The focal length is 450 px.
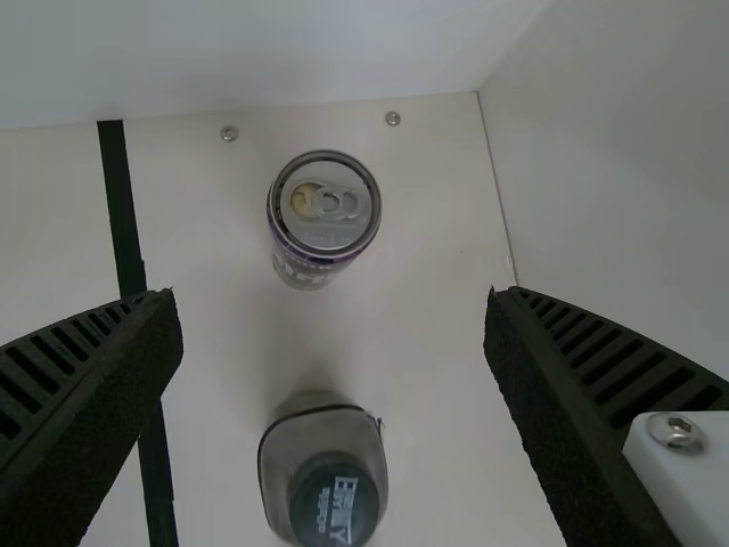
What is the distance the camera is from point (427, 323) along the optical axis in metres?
0.373

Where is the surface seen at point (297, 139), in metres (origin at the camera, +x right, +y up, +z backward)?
(-0.056, 0.111, -0.372)

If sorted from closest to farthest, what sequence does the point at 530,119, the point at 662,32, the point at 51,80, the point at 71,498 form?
the point at 71,498
the point at 662,32
the point at 51,80
the point at 530,119

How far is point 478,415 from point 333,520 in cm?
21.6

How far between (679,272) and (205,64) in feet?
1.049

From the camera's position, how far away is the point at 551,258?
1.135ft

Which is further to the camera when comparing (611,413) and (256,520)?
(256,520)

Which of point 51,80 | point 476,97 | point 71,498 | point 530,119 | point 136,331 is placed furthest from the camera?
point 476,97

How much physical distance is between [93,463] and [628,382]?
3.67 inches

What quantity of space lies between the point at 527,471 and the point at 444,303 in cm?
15.7

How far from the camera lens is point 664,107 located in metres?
0.235

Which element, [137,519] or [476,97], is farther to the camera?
[476,97]

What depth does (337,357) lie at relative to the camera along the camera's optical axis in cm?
35.6

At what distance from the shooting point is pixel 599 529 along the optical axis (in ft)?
0.205

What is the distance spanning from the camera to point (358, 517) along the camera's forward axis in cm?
18.7

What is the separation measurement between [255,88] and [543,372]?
0.327 meters

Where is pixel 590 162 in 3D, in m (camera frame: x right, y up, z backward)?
(0.148, 0.072, -0.291)

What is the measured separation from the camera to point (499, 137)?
38.6 cm

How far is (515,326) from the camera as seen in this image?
0.315 feet

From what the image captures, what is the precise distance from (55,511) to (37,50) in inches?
11.63

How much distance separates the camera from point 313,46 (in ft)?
1.003

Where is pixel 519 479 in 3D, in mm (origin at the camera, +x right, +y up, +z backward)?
(129, -172, -371)

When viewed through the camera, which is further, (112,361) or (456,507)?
(456,507)
